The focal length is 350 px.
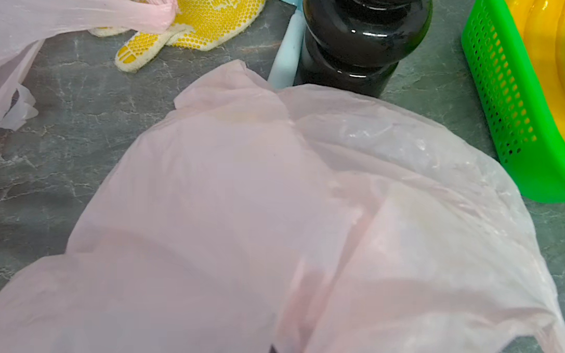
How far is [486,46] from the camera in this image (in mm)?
320

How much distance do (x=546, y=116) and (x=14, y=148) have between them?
424 mm

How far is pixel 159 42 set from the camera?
33.6cm

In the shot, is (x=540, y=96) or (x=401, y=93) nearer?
(x=540, y=96)

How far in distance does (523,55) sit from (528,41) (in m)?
0.111

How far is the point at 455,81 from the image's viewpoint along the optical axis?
0.367 meters

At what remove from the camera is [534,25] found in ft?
1.117

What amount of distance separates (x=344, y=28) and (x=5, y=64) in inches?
11.34

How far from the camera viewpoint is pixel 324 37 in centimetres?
26.6

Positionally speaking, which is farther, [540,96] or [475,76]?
[475,76]

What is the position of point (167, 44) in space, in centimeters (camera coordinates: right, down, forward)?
(-11.5, -12.4, 34.5)

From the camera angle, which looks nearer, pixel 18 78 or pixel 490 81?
pixel 18 78

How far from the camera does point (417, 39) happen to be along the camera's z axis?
26.5cm

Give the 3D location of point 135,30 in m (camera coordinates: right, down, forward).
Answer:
(-0.149, -0.139, 0.351)

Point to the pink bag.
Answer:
(216, 251)

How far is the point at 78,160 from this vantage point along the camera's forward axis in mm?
305

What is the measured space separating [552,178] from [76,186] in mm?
382

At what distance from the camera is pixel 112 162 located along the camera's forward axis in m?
0.307
